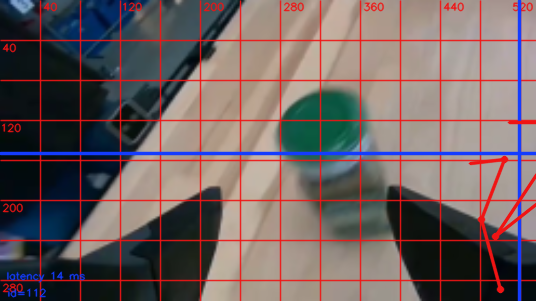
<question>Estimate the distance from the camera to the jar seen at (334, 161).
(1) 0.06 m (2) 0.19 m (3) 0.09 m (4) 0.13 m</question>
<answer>4</answer>
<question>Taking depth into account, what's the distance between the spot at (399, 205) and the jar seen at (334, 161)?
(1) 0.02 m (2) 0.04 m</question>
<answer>2</answer>
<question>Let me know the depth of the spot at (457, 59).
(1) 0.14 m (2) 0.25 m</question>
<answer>2</answer>
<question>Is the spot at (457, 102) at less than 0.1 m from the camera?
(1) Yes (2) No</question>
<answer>2</answer>
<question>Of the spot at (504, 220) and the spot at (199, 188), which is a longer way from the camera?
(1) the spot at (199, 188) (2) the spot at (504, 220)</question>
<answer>1</answer>
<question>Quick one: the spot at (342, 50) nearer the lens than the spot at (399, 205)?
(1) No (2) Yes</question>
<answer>1</answer>
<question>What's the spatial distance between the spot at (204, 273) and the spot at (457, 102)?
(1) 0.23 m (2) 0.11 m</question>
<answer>1</answer>
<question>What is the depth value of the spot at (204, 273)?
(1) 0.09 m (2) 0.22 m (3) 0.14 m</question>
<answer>1</answer>
